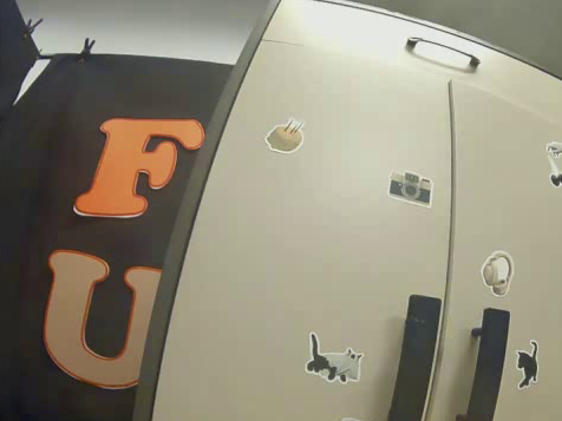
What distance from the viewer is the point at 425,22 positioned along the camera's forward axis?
51.9cm

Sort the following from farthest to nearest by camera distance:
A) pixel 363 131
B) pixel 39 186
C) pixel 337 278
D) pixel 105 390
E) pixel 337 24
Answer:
pixel 39 186, pixel 105 390, pixel 337 24, pixel 363 131, pixel 337 278

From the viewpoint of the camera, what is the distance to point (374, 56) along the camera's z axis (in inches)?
18.41

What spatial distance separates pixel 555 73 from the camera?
0.515 metres

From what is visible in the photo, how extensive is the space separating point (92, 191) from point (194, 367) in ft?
2.185

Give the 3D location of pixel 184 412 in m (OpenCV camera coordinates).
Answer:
(-0.086, 0.193, 0.273)

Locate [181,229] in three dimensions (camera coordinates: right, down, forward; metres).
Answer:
(-0.092, 0.018, 0.340)

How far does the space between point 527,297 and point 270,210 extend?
289 mm

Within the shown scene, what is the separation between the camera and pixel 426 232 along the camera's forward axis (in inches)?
13.82

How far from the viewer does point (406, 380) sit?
0.825 ft

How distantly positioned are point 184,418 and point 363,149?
343 millimetres

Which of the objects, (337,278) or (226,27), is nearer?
(337,278)

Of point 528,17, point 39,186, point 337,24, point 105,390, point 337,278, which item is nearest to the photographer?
point 337,278

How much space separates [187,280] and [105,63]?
957 millimetres

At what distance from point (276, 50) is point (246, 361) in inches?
16.23

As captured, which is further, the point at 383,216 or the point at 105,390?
the point at 105,390

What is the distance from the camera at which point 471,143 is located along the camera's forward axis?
40.5 centimetres

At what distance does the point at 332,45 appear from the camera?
0.470 m

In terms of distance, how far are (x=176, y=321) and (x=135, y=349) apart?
0.510m

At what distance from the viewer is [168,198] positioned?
2.740ft

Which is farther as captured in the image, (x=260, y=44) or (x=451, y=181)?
(x=260, y=44)

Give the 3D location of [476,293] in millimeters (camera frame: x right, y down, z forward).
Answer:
(193, 88, 328)

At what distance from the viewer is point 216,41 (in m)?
1.199
